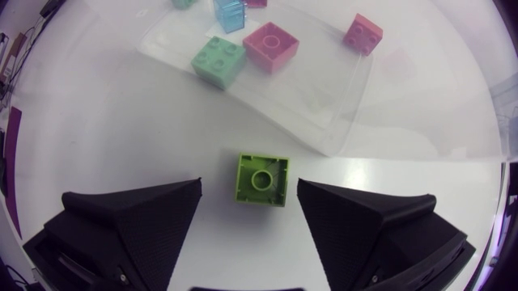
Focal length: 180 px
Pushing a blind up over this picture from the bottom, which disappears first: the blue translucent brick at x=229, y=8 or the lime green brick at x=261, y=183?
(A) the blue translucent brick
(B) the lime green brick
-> B
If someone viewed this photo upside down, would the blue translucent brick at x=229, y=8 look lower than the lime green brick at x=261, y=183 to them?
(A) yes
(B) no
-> A
